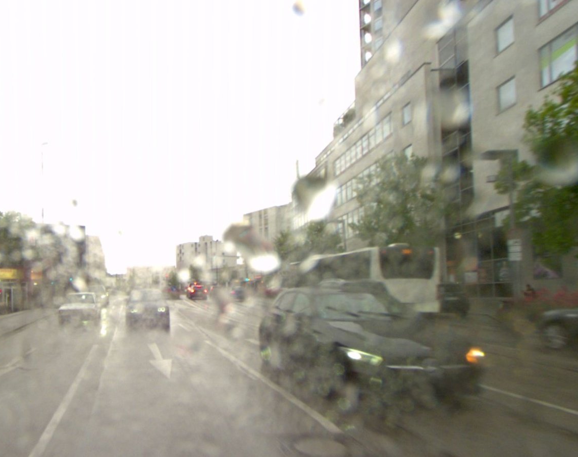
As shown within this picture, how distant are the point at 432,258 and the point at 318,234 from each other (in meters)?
34.0

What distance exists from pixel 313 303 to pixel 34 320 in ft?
57.4

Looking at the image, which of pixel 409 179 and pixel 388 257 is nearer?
pixel 388 257

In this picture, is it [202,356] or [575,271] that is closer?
[202,356]

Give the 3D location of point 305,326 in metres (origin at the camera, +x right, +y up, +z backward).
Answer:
(0.18, -1.40, -6.88)

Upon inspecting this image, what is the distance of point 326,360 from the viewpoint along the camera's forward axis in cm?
609

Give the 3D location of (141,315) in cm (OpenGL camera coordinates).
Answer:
(-543, -322, -1646)

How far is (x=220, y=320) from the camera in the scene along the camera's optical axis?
18.8m

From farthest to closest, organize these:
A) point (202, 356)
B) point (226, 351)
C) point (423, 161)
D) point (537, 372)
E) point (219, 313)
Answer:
point (423, 161)
point (219, 313)
point (226, 351)
point (202, 356)
point (537, 372)

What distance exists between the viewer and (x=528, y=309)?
1748cm

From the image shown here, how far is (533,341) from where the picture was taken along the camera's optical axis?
543 inches

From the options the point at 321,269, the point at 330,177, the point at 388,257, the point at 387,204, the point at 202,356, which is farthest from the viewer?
the point at 330,177

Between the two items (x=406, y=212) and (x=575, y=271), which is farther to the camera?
(x=406, y=212)

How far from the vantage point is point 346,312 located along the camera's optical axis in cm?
806

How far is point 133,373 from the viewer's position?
26.7ft

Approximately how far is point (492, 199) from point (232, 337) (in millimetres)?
25337

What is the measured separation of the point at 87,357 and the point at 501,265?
104 ft

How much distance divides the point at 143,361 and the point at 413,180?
31.2 meters

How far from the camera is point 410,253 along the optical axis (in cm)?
1860

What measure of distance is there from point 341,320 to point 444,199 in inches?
1219

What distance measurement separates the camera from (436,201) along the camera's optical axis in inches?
1496

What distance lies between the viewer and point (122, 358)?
9.64 metres

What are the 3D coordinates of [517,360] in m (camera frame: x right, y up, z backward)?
(4.15, -2.64, -10.47)
